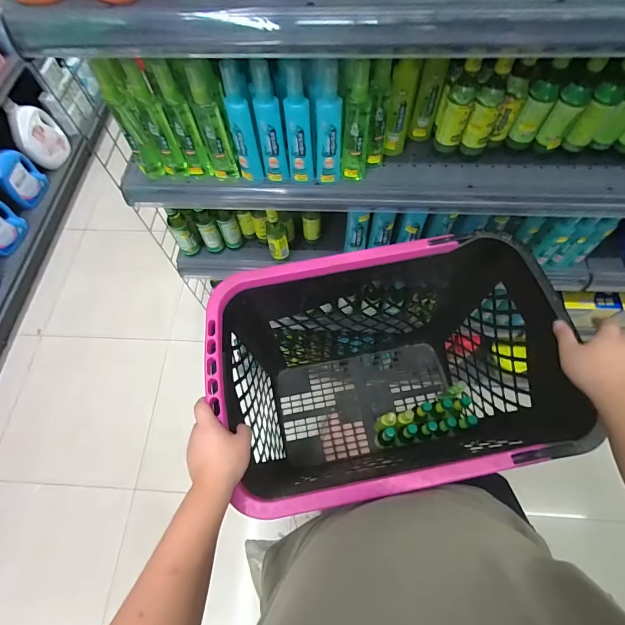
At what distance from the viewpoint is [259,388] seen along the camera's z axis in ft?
2.54

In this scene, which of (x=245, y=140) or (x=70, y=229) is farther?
(x=70, y=229)

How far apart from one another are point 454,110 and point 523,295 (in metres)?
0.33

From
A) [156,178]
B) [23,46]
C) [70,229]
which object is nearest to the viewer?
[23,46]

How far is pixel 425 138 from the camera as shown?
590mm

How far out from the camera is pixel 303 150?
1.677 ft

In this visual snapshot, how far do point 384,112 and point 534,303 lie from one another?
398mm

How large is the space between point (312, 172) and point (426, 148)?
0.649 feet

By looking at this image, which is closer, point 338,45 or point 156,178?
point 338,45

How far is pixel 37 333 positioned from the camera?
1.62 metres

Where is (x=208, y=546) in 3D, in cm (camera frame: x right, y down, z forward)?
(-11.5, 25.9, 39.4)

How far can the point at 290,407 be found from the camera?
3.097ft

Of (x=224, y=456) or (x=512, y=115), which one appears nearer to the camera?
(x=224, y=456)

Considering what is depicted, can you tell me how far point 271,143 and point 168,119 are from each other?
5.66 inches

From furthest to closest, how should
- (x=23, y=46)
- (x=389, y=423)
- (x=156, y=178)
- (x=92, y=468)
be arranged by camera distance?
1. (x=92, y=468)
2. (x=389, y=423)
3. (x=156, y=178)
4. (x=23, y=46)

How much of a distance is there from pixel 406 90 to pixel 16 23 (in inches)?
18.15

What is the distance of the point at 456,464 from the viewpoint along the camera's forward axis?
486 mm

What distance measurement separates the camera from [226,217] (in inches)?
28.75

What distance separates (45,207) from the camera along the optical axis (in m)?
1.77

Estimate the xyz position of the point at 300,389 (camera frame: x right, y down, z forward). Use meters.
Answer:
(-0.033, 0.210, 0.965)

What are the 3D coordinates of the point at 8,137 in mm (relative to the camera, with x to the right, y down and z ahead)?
(-1363, -781, 1594)

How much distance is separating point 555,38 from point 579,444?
509 millimetres

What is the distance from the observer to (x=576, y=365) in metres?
0.46
